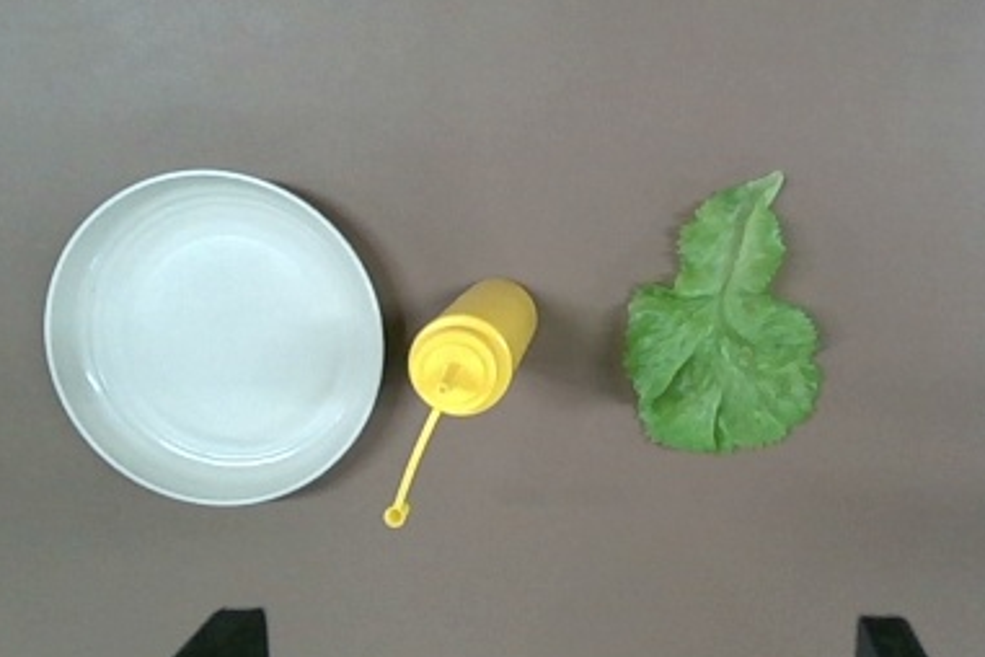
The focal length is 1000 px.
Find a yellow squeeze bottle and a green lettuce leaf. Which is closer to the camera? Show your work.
Yellow squeeze bottle: at (466, 350), depth ≈ 44.9 cm
Green lettuce leaf: at (720, 355), depth ≈ 58.4 cm
Depths: 44.9 < 58.4
Closer to the camera: yellow squeeze bottle
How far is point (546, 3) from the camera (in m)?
0.574
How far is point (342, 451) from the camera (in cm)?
58.5
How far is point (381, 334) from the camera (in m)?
0.579
